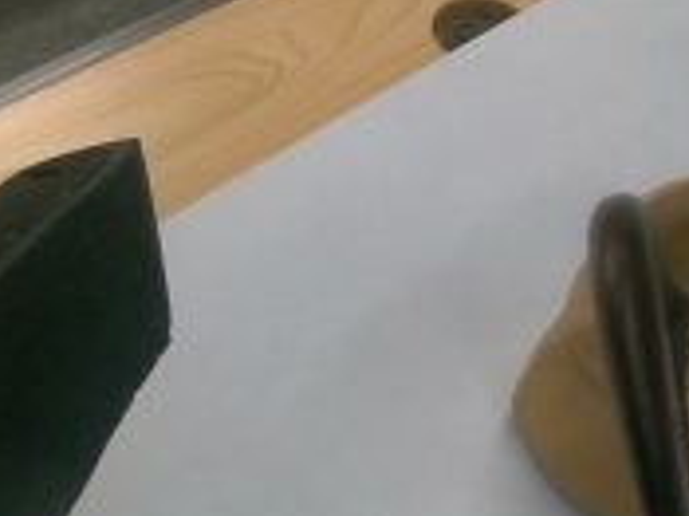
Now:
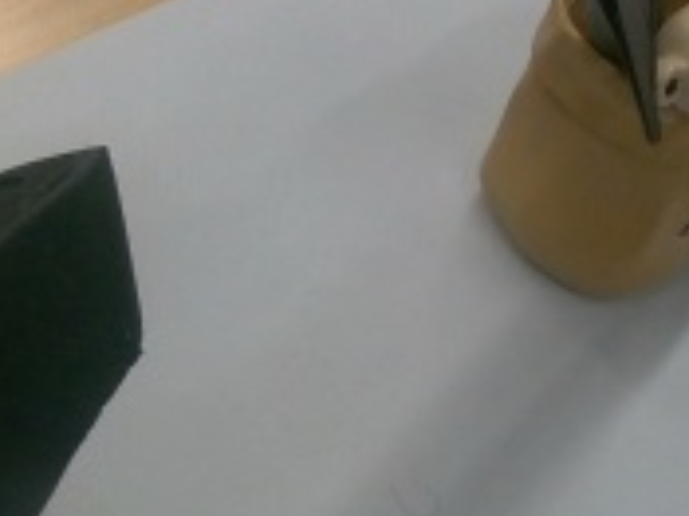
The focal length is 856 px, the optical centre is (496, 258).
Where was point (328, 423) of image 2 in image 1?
out of view
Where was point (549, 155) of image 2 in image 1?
[581, 416]
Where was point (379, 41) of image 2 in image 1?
[411, 232]
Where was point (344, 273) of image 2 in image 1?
[376, 510]
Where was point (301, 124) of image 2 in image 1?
[333, 335]
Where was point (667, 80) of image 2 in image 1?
out of view
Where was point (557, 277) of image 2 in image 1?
[587, 512]
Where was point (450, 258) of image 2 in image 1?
[482, 486]
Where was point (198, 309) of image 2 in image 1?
out of view
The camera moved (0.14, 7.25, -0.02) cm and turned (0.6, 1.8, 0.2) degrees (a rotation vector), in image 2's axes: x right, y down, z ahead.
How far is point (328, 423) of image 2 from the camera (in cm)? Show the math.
Same point in image 1: out of view, so can't triangulate
Depth ≈ 22.2 cm
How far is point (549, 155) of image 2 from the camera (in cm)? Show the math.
Same point in image 1: (581, 416)
Lens distortion: small
With the camera's turn undone = (581, 416) rotated by (-0.6, -1.8, -0.2) degrees = (555, 425)
Parallax in y = 425 - 155 = 270 px
Pixels from centre = 425 - 258 = 167 px
Depth = (focal length × move down - pixels from centre × move ahead) / parallax = (856 × 7.25 - 167 × (-0.02)) / 270 = (6206 - (-3.34)) / 270 = 6209.34 / 270 = 23.0 cm
